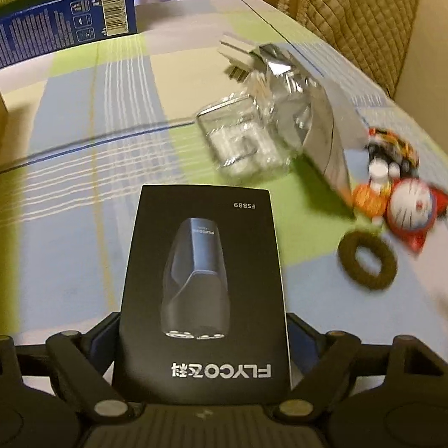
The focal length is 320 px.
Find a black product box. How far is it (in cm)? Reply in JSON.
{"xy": [204, 336], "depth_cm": 13.2}
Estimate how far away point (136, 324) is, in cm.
13.5
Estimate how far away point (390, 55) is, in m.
0.679
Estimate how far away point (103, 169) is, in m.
0.268
